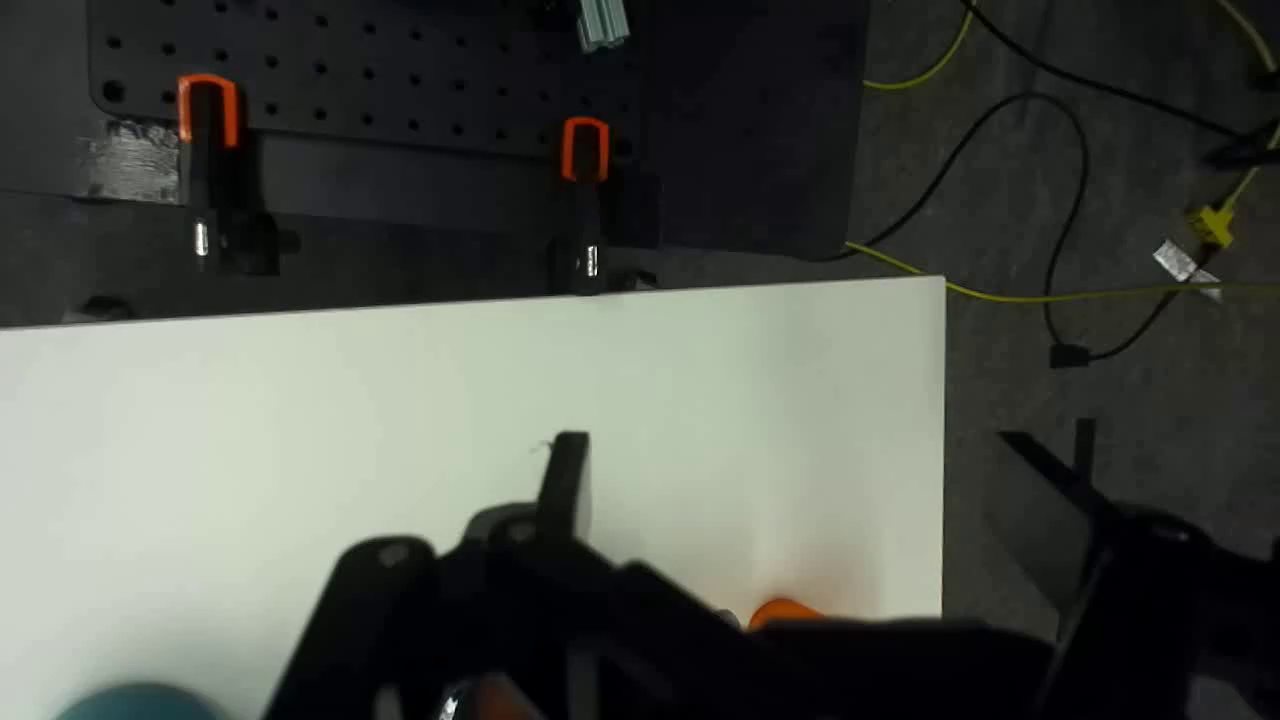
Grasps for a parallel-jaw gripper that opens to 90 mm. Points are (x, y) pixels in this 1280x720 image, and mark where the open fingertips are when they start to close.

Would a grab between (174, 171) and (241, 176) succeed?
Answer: Yes

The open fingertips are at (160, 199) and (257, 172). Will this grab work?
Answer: Yes

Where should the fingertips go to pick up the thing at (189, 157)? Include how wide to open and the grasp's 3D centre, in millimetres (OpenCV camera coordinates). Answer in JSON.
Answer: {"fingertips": [[165, 173], [251, 181]], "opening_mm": 43, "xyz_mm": [-241, -103, 407]}

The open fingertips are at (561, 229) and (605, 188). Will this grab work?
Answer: No

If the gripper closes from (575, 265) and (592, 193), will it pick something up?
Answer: No

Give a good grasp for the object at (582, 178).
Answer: [[553, 206], [613, 211]]

